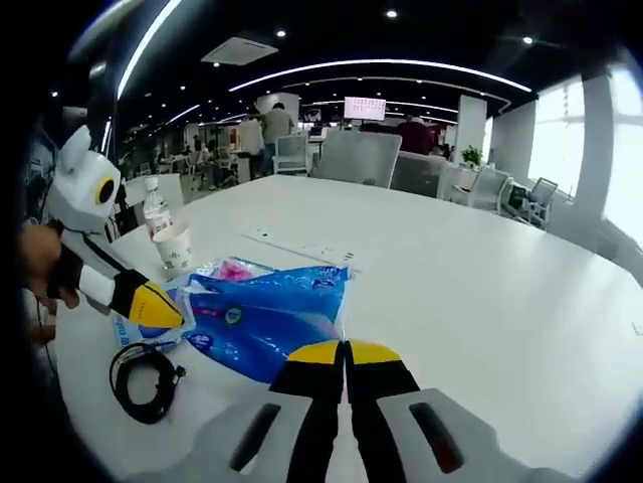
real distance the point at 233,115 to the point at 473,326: 660 cm.
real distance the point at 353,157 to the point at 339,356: 105 cm.
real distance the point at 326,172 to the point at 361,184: 27 cm.
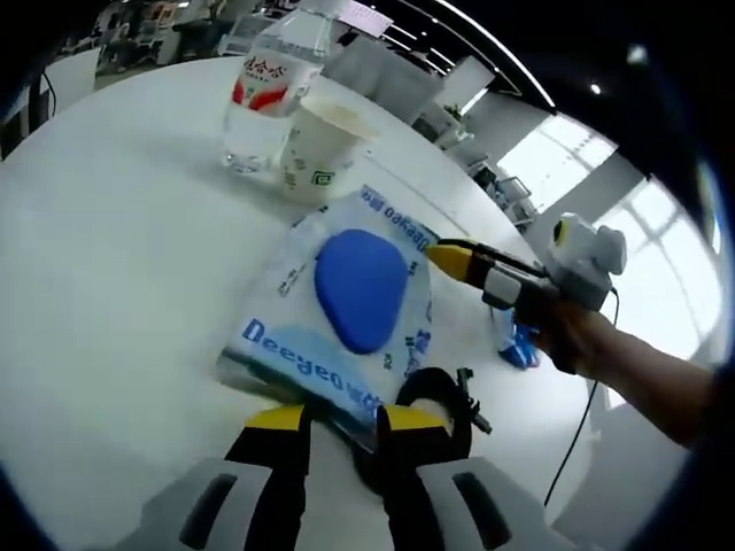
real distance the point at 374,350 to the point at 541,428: 31 cm.
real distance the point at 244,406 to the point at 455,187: 48 cm.
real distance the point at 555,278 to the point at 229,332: 25 cm.
